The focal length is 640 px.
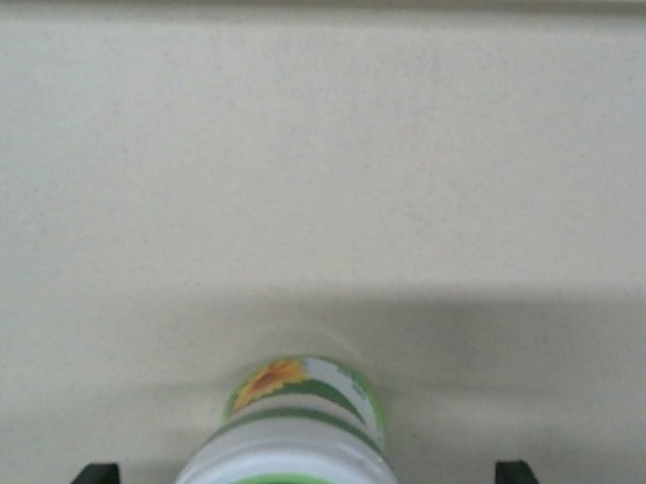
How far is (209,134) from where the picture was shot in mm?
203

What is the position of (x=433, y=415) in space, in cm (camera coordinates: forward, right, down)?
(20.7, 3.6, 5.7)

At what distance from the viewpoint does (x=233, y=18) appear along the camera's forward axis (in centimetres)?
20.0

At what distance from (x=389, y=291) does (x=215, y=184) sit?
0.213 feet

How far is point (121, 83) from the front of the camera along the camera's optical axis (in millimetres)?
202

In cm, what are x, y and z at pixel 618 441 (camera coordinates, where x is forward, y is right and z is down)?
(20.6, 9.9, 6.7)

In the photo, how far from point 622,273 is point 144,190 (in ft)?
0.512

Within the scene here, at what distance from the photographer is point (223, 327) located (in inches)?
8.12

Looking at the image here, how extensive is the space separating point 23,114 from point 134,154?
0.037 metres

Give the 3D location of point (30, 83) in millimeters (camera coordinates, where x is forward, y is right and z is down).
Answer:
(202, -91, -50)

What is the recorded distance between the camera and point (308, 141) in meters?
0.202

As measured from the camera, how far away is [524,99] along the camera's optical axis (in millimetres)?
200

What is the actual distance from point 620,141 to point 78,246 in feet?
0.579

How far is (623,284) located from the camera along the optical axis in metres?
0.203

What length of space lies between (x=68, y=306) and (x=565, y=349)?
0.530 ft

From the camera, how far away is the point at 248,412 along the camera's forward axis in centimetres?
14.5

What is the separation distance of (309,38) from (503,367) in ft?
0.401

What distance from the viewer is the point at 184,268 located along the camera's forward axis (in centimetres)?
20.5
